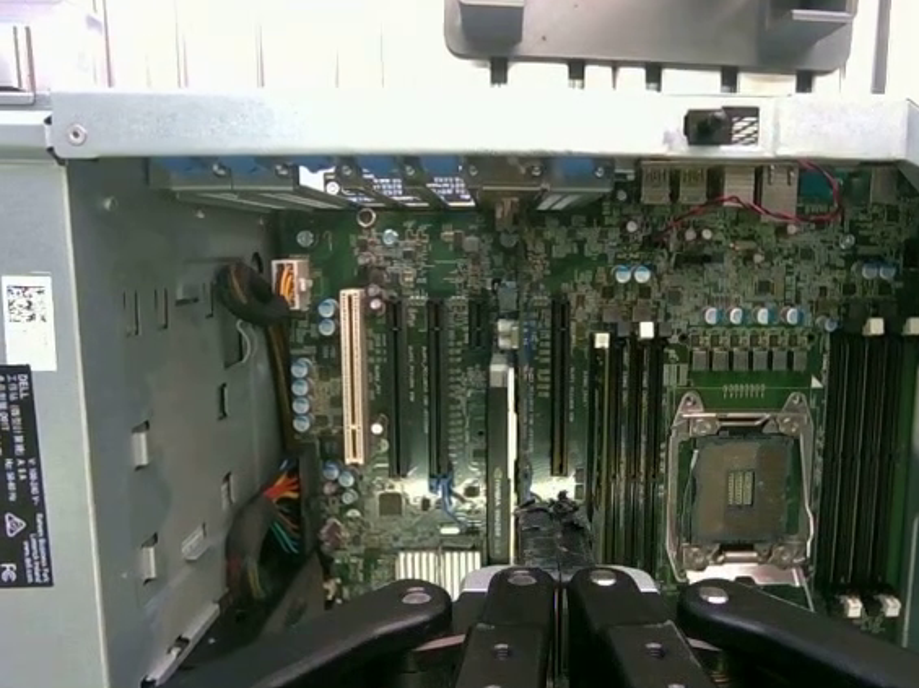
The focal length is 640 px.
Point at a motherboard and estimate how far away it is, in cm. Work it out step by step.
Position in the image: (653, 374)
Edges: (292, 370), (908, 396)
Span in pixels = √((908 - 292)² + (396 - 370)²) = 617 px
Actual span ≈ 31.4 cm
Distance = focal length × actual span / span in pixels = 640 × 31.4 / 617 = 32.6 cm
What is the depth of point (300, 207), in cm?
28.4
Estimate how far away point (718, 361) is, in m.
0.324
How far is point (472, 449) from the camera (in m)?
0.330
